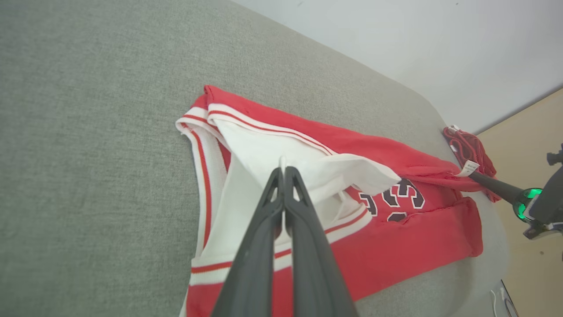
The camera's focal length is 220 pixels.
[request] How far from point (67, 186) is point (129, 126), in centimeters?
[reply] Around 5.4 centimeters
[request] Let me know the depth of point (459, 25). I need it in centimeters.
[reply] Around 60.2 centimeters
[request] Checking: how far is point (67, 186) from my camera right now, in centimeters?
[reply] Around 12.2 centimeters
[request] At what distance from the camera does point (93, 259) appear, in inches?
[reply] Around 4.6 inches
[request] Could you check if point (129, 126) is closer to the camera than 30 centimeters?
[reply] Yes
